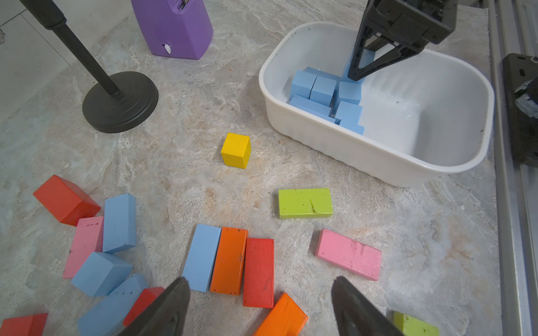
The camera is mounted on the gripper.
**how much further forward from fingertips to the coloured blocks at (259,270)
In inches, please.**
2.5 in.

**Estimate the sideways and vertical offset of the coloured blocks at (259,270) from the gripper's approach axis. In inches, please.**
Left: 0.1 in and down: 2.9 in.

